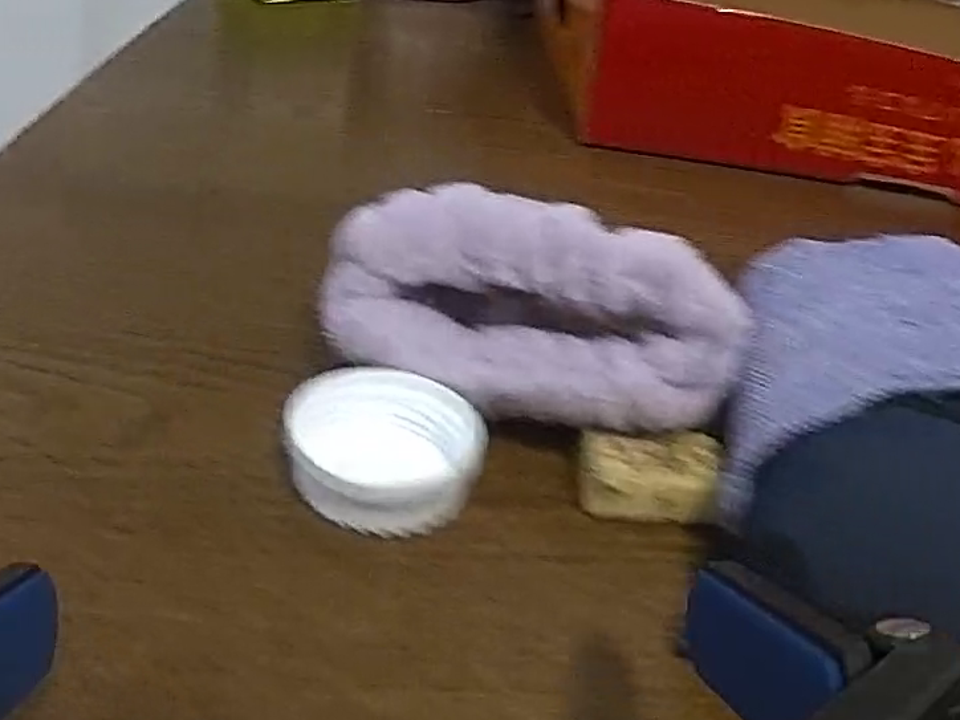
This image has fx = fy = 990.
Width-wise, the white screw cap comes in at 0.043 meters.
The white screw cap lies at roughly 0.206 meters from the camera.
